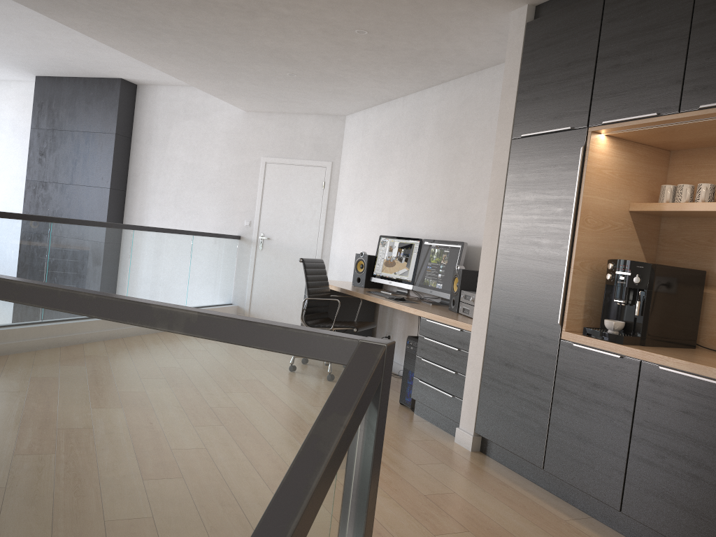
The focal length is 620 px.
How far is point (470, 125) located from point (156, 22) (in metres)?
2.63

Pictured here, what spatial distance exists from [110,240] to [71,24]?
190cm

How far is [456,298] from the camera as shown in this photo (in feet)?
15.1

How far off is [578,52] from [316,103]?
4188 millimetres

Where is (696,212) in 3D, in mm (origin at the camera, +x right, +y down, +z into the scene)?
(1647, -270, 3014)

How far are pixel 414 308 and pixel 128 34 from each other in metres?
3.34

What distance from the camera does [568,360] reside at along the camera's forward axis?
314 centimetres

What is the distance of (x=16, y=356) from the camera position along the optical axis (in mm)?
1394

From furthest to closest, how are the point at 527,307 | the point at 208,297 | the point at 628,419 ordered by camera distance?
the point at 208,297 > the point at 527,307 > the point at 628,419

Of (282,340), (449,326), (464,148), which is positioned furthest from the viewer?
(464,148)

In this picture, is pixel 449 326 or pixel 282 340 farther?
pixel 449 326

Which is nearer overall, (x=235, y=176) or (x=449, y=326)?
(x=449, y=326)

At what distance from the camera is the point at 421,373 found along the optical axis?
14.3ft

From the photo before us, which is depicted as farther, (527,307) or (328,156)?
(328,156)

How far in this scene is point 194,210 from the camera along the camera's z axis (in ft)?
27.1

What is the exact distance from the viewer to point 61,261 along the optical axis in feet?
17.5

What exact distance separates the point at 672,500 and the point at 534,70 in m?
2.35

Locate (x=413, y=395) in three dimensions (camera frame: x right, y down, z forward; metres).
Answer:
(0.40, 0.91, 4.44)

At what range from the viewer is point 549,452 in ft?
10.5

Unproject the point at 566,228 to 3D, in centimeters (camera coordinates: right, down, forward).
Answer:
(109, -21, 323)

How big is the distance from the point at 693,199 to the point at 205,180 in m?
6.33

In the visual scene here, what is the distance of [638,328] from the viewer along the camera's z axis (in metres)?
2.94

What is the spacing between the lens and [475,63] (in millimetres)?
4926
